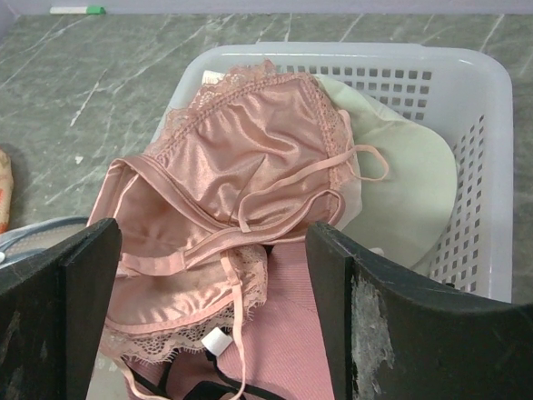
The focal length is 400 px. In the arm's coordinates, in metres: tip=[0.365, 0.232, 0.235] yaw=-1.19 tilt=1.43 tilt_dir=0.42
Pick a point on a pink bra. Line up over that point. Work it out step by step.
Pink bra: at (245, 173)
Where the gripper would land: (281, 315)
Gap right in the picture ≈ -0.014 m
Gap up in the picture ≈ 0.095 m
Picture right, in the arm's axes = (cos(yaw), sin(yaw)) = (cos(-1.19), sin(-1.19)) = (0.372, -0.928)
Picture up, in the arm's axes = (-sin(yaw), cos(yaw)) = (0.928, 0.372)
Move = gap right × picture right + gap up × picture up = -0.014 × (0.372, -0.928) + 0.095 × (0.928, 0.372) = (0.083, 0.048) m
Target = tip + move = (0.365, 0.232) + (0.083, 0.048) = (0.448, 0.280) m
Length of the move = √(0.083² + 0.048²) = 0.096 m
Lined up to begin with (within 0.02 m)? 0.096 ≥ 0.02, so no
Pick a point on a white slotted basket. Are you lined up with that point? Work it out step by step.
White slotted basket: at (443, 85)
Where the gripper would land: (281, 315)
Gap right in the picture ≈ 0.145 m
Gap up in the picture ≈ 0.166 m
Picture right, in the arm's axes = (cos(yaw), sin(yaw)) = (cos(-1.19), sin(-1.19)) = (0.372, -0.928)
Picture up, in the arm's axes = (-sin(yaw), cos(yaw)) = (0.928, 0.372)
Move = gap right × picture right + gap up × picture up = 0.145 × (0.372, -0.928) + 0.166 × (0.928, 0.372) = (0.208, -0.073) m
Target = tip + move = (0.365, 0.232) + (0.208, -0.073) = (0.573, 0.159) m
Length of the move = √(0.208² + (-0.073)²) = 0.220 m
Lined up (within 0.02 m)? 0.220 ≥ 0.02, so no
